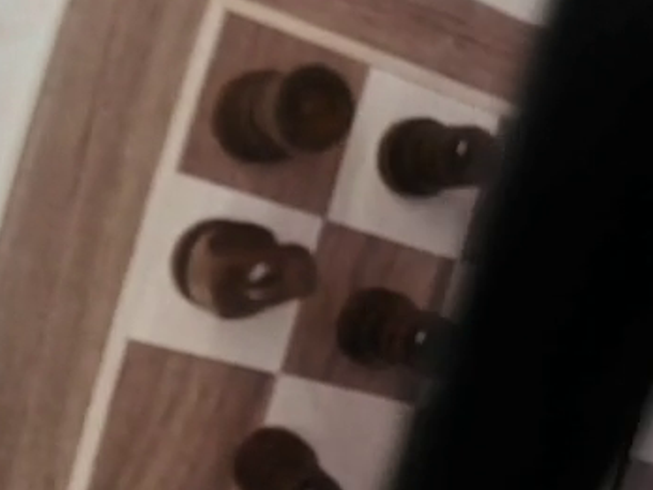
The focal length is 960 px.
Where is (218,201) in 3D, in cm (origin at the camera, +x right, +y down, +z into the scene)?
(-2.0, -0.8, 17.3)

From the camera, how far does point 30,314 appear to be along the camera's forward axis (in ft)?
0.53

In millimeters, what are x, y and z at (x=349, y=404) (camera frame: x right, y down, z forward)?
(5, 31, 186)

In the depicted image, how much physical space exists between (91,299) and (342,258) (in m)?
0.05

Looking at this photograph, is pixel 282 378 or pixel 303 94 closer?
pixel 303 94

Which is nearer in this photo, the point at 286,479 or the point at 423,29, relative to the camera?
the point at 286,479

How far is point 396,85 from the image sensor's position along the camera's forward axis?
0.604ft

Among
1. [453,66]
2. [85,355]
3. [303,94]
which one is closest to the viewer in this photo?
[303,94]

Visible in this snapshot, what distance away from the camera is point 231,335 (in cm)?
17.6

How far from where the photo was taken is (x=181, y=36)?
0.554ft

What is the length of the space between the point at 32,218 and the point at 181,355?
3.6 cm

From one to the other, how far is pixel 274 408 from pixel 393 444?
2.7 cm

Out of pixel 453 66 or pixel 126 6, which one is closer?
pixel 126 6

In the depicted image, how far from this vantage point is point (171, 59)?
16.8cm

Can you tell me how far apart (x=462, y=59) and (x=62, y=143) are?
3.13 inches

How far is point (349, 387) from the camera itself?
185 mm

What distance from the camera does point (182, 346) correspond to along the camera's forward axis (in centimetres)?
17.3

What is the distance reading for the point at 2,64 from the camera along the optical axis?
0.593 feet

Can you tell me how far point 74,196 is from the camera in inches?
6.47

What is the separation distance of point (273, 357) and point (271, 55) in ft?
0.18

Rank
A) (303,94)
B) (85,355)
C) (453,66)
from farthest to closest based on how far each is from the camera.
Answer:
(453,66), (85,355), (303,94)

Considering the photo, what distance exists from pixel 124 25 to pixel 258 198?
1.54 inches

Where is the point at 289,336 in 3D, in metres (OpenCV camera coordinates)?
(-0.007, 0.017, 0.180)
